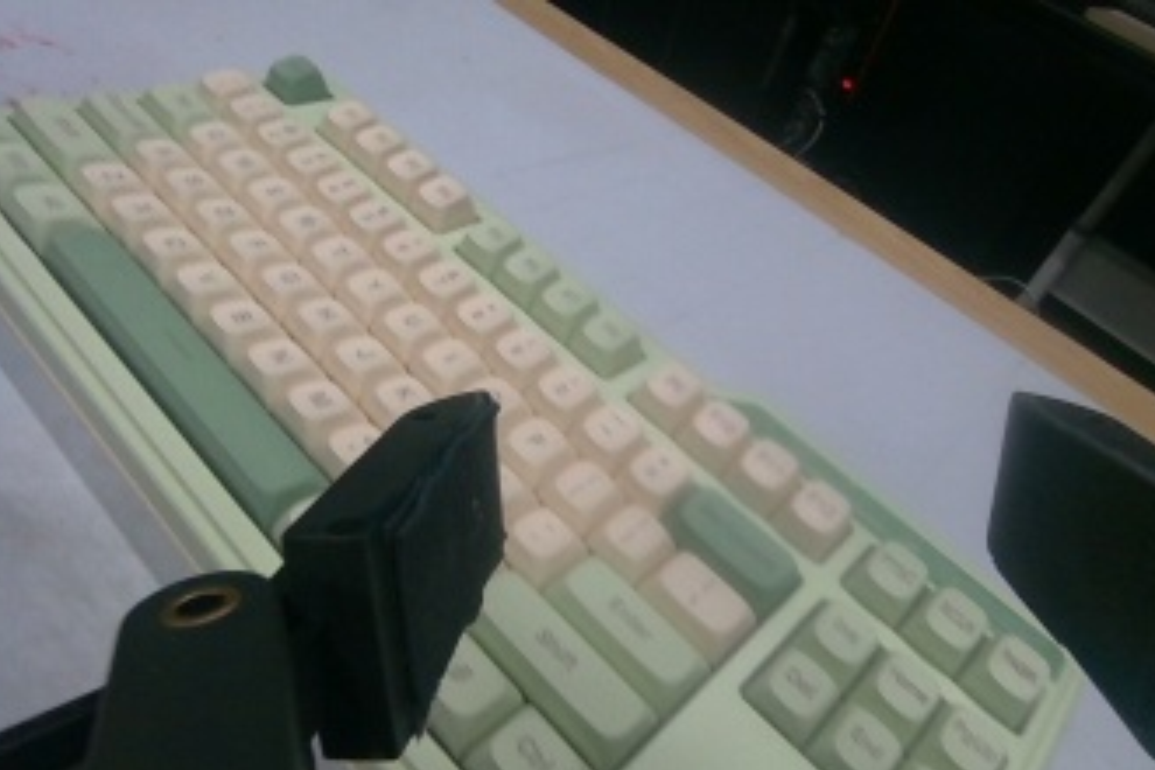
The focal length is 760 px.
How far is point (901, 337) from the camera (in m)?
0.369
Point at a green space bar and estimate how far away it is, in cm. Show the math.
Pixel: (211, 407)
Endpoints: (154, 395), (209, 347)
Span in the image = √((209 − 154)² + (395 − 347)²) = 73 px
True span ≈ 1.7 cm
Depth = focal length × true span / span in the image = 760 × 1.7 / 73 = 17.7 cm
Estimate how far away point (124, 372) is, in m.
0.194
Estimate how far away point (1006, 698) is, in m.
0.189
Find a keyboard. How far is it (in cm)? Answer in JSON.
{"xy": [743, 670], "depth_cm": 18.4}
